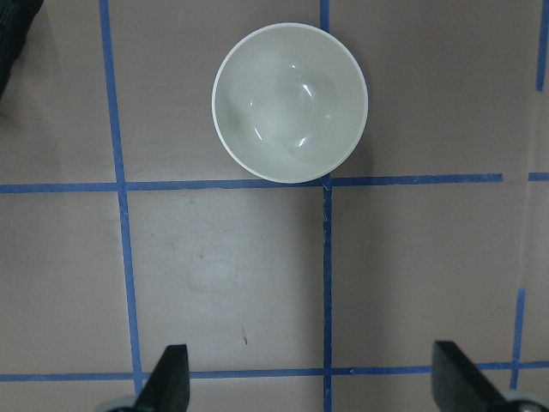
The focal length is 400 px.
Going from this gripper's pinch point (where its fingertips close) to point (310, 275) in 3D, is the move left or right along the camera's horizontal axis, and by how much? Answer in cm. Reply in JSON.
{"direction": "right", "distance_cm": 2.8}

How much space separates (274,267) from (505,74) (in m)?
0.34

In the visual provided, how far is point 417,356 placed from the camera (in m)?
0.51

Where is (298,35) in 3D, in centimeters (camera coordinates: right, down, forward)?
(2.1, -16.9, 39.1)

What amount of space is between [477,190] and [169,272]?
380 mm

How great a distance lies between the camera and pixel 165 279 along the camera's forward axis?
485 millimetres

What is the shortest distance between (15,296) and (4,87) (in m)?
0.25

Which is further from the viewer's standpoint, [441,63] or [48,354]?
[48,354]

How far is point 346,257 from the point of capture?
48.3 cm

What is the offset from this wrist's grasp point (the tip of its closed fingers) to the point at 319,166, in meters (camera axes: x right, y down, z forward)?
(0.033, -0.100, 0.259)

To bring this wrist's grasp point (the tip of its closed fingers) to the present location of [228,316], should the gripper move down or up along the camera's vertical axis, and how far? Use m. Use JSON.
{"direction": "down", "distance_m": 0.077}

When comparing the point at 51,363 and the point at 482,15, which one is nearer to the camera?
the point at 482,15

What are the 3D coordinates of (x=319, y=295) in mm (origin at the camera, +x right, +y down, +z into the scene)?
(53, 109, 491)

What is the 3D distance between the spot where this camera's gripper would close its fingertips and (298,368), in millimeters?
377

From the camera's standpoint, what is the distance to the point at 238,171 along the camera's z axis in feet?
1.53

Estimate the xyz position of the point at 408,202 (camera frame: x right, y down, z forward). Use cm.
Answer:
(15.6, -0.6, 47.2)

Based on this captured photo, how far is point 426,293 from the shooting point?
49.1cm

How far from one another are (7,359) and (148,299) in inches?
7.90

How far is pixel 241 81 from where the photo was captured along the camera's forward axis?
1.395 ft

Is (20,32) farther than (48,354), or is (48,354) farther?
(48,354)

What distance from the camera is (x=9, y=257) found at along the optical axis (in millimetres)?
478

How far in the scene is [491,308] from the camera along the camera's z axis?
0.50m

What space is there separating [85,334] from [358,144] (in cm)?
40.7

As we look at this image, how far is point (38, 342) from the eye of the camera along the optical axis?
1.631 feet

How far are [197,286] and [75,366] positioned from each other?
0.630 feet
